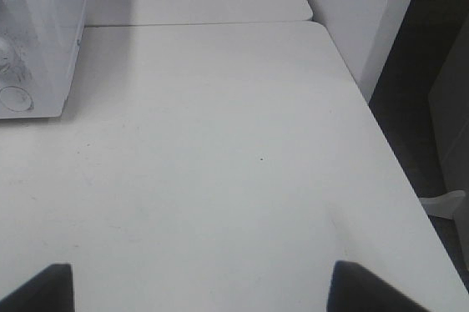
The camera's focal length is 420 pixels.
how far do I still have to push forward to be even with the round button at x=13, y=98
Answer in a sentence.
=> Along where the gripper points, the separation between its tips and the round button at x=13, y=98 is 39.0 centimetres.
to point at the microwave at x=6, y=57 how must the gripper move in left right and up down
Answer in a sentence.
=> Getting the TCP in line with the microwave at x=6, y=57 takes 19.4 centimetres to the left and 3.9 centimetres up.
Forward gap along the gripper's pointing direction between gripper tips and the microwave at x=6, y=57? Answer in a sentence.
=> For the fingertips to be even with the microwave at x=6, y=57, the arm must advance 35.2 centimetres.
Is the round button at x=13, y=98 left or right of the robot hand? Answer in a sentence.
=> With respect to the fingers, the round button at x=13, y=98 is located on the left.
